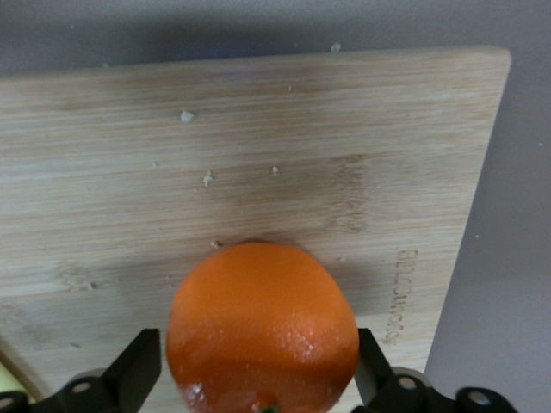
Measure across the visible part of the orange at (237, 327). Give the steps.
True size ≈ 6.8 cm
Edges: (168, 327), (355, 327)
Size in pixels = 355 - 168 = 187 px
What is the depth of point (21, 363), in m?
0.17
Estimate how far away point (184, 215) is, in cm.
13.6
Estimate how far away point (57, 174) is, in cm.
12.3
